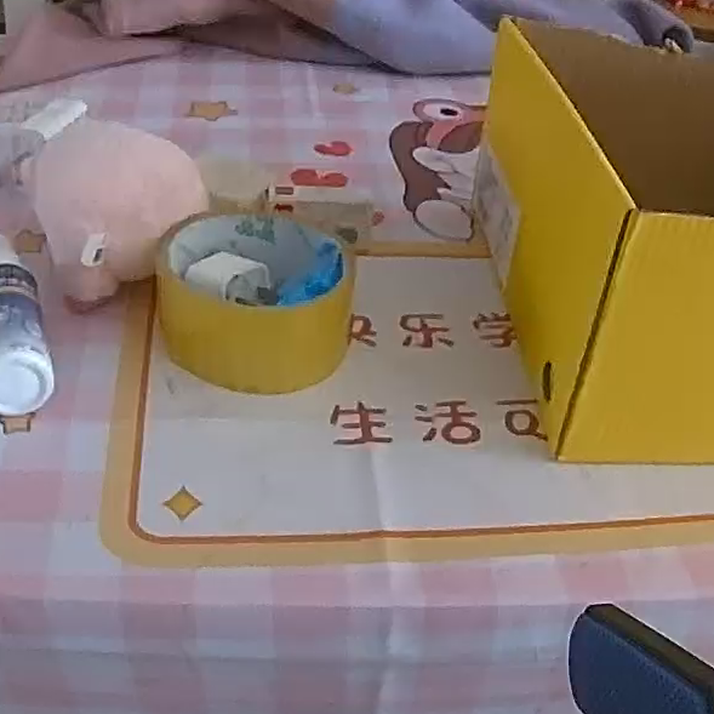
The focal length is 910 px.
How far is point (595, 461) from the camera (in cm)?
35.4
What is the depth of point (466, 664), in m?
0.32
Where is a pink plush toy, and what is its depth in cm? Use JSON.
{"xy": [112, 201], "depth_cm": 38.7}
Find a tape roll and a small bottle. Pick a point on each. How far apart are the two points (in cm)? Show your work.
Tape roll: at (256, 319), depth ~ 36.3 cm
Small bottle: at (11, 330), depth ~ 35.8 cm
Difference in the image plane ~ 10.0 cm
Depth difference = 36.3 - 35.8 = 0.5 cm
Total distance = sqrt(difference in the image plane**2 + depth difference**2) = sqrt(10.0**2 + 0.5**2) = 10.0 cm
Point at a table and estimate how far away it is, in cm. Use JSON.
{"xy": [276, 650], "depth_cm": 31.0}
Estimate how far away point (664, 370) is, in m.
0.32
